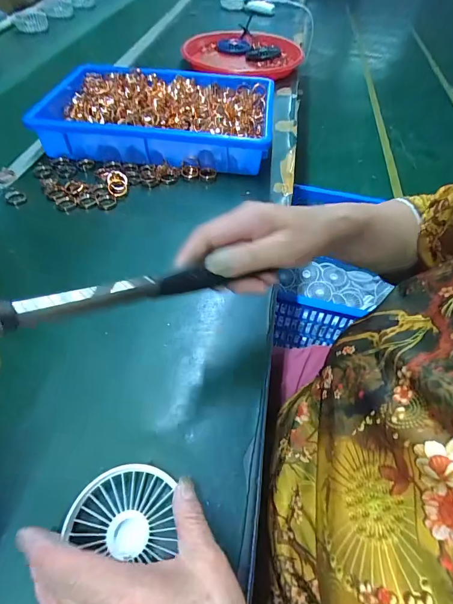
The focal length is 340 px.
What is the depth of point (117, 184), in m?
0.47
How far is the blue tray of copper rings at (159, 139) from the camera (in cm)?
56.6
